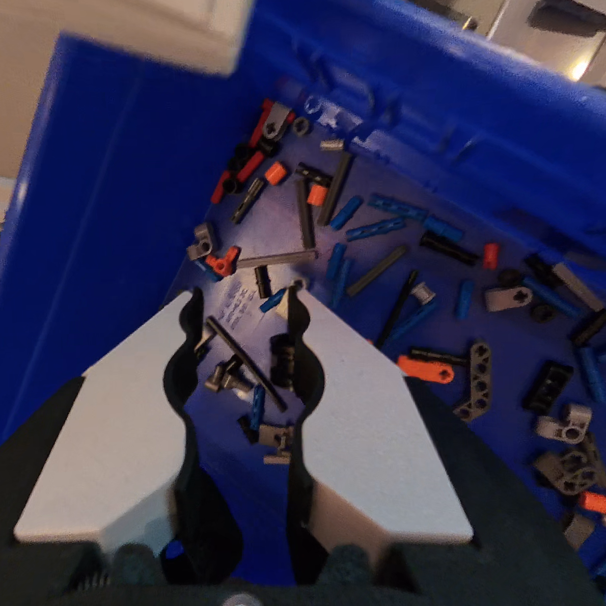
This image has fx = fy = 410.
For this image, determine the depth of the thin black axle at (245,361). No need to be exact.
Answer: around 21 cm
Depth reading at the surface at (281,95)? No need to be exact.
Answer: around 17 cm
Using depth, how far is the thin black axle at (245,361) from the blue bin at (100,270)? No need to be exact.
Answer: around 8 cm
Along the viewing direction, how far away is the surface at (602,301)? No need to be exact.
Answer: around 18 cm
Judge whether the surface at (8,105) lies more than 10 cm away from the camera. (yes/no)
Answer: yes
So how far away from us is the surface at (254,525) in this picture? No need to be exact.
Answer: around 21 cm
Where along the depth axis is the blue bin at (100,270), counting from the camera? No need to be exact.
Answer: around 16 cm
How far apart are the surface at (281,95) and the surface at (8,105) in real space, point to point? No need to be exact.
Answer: around 17 cm
